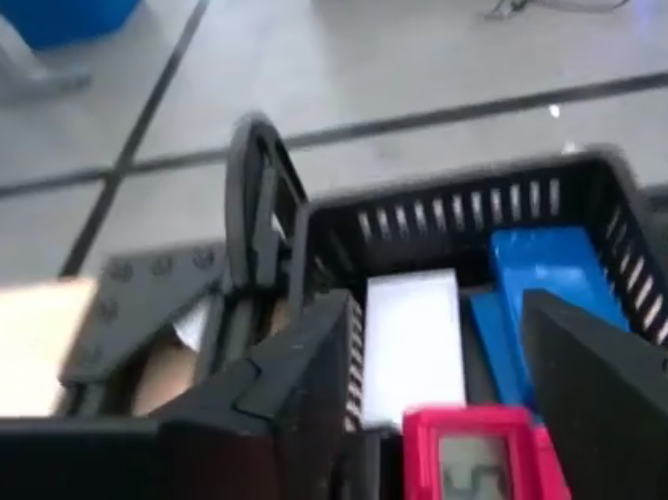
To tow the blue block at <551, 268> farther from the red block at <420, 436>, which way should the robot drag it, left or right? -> right
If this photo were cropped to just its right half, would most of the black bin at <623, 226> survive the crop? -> yes
